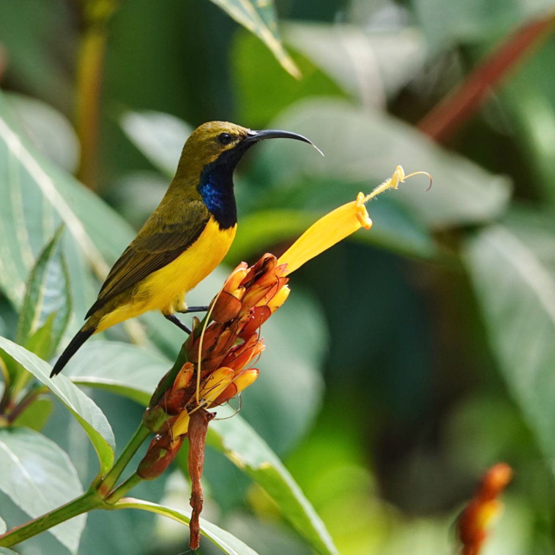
- the broad green leaf at x=16, y=188 depth estimate: 513 mm.
- depth of the sunbird: 371 mm.
